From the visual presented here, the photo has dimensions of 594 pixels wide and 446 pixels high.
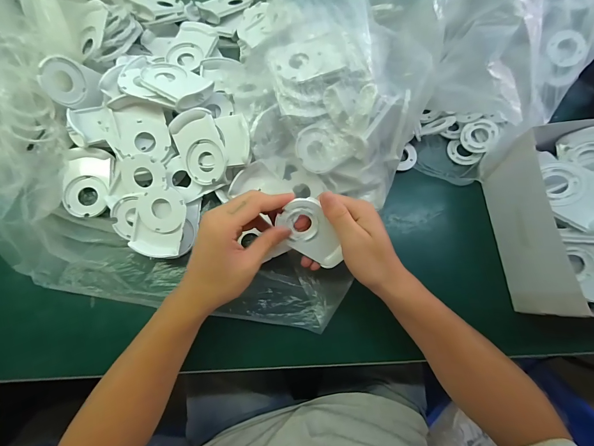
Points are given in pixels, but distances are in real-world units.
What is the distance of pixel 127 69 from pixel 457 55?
0.394m

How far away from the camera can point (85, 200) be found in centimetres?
36.9

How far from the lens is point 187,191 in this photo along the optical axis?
0.354 meters

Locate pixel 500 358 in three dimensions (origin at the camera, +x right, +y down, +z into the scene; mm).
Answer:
(202, 135, 290)

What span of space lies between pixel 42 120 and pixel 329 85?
1.145 feet

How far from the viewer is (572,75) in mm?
360

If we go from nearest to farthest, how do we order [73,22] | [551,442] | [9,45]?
[551,442] < [9,45] < [73,22]

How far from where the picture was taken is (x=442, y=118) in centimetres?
40.1

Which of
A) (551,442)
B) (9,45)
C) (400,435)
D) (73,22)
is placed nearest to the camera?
(551,442)

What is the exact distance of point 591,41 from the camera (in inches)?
14.23

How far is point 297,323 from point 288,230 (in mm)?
120

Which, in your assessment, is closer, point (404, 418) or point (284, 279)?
point (284, 279)

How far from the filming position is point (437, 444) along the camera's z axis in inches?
33.93

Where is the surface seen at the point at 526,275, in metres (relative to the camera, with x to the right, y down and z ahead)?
(0.262, 0.059, 0.331)

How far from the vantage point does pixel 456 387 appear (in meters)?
0.301

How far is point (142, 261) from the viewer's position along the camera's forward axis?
0.349 m

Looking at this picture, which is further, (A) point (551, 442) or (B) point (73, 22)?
(B) point (73, 22)

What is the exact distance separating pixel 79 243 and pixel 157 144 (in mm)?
152

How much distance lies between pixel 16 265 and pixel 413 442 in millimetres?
559

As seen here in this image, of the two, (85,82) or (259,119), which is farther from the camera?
(85,82)

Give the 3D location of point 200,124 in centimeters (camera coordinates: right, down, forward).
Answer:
(-11.1, -11.3, 33.5)

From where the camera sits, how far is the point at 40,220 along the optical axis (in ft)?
1.109

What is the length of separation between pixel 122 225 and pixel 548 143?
525mm
